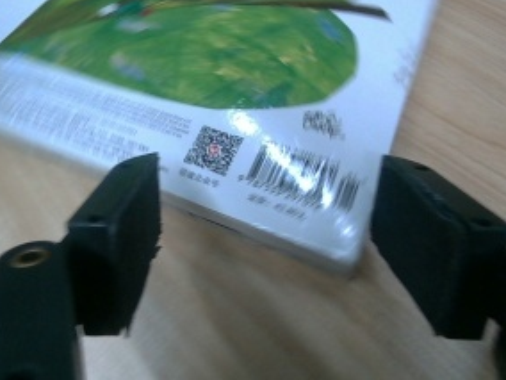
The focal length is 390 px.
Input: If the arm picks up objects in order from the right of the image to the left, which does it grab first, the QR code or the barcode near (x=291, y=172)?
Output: the barcode
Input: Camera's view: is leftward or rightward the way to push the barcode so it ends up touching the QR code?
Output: leftward
